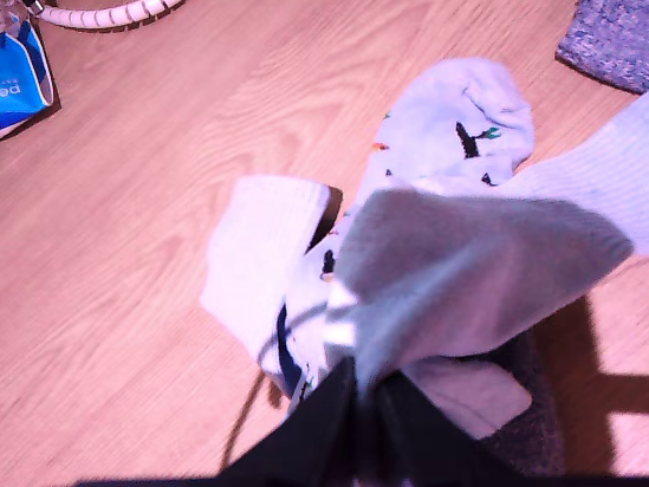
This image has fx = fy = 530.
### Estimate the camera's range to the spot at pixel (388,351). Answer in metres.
Around 0.106 metres.

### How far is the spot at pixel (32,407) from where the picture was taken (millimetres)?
316 millimetres.

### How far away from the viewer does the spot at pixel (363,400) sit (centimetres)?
Estimated at 10.6 centimetres.

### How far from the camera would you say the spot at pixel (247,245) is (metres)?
That's 0.269 metres.

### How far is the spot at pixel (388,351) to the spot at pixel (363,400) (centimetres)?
My estimate is 1.1 centimetres.

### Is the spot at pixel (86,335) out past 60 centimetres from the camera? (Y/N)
N

